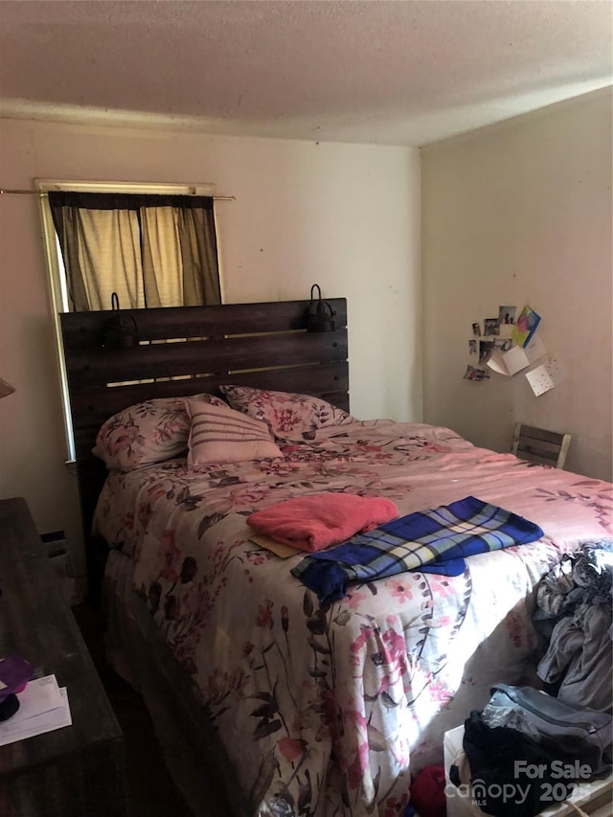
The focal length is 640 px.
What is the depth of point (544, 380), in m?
3.395
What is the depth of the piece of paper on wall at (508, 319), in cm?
360.4
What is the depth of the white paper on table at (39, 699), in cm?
136.8
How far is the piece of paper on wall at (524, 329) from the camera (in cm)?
347.3
